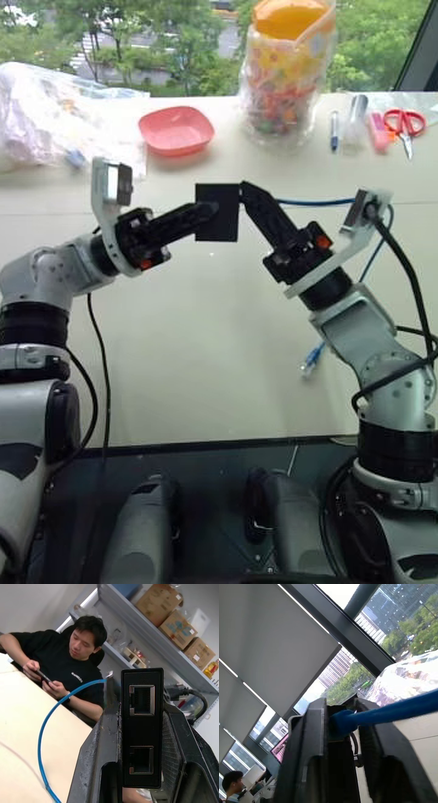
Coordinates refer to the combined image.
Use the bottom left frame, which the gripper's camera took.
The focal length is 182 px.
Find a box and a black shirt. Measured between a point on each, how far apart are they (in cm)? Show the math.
Box: at (141, 725), depth ≈ 8.7 cm
Black shirt: at (62, 665), depth ≈ 98.3 cm
Difference across the image ≈ 37.1 cm
Depth difference = 98.3 - 8.7 = 89.6 cm
Total distance = √(difference across the image² + depth difference²) = √(37.1² + 89.6²) = 97.0 cm
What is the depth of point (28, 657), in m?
0.96
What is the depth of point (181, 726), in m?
0.07
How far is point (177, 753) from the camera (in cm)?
6.3
